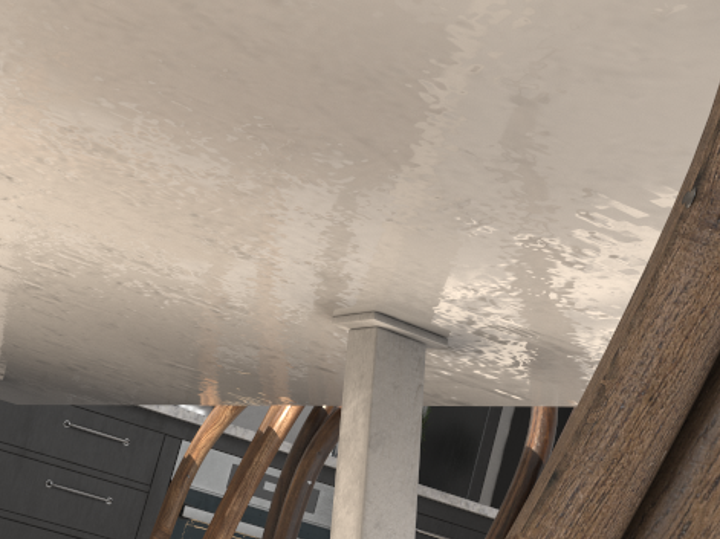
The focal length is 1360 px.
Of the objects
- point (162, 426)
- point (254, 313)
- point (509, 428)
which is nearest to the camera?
point (254, 313)

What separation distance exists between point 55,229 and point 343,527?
0.84ft

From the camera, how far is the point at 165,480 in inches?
147

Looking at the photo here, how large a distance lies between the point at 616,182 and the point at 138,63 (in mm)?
180

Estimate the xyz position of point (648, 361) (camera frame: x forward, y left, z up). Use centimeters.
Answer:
(27, -6, -2)

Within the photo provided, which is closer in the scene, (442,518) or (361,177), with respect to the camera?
(361,177)

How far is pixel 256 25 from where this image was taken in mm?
443

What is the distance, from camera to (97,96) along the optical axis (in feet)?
1.83

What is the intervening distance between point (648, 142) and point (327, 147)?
140mm

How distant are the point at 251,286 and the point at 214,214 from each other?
157 millimetres

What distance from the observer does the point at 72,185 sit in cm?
71

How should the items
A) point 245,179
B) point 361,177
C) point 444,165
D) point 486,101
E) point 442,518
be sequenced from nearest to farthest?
1. point 486,101
2. point 444,165
3. point 361,177
4. point 245,179
5. point 442,518

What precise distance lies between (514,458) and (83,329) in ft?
12.4

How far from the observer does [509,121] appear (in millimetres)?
467

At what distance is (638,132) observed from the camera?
45 cm

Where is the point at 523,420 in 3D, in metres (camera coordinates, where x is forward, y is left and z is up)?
(4.92, -0.59, -0.55)

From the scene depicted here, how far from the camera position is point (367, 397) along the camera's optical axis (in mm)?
809

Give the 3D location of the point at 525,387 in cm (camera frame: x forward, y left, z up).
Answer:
(94, -11, -8)

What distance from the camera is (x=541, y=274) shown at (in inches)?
25.3

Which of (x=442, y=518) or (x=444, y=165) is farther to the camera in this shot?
(x=442, y=518)

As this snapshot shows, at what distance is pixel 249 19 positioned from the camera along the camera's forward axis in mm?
439

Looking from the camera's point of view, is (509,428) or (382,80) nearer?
(382,80)

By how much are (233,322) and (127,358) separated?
1.29 ft
